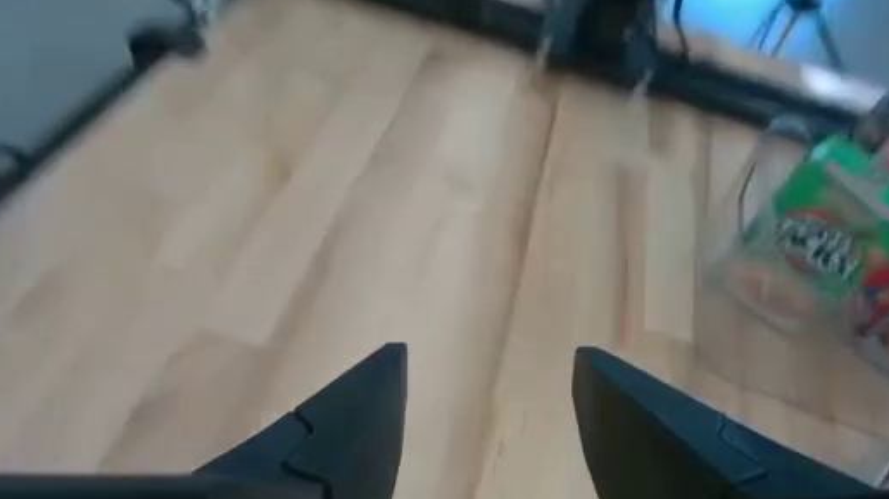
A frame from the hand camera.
Looking at the gripper, is the green box near column 825, row 232 off to its left or its right?
Right
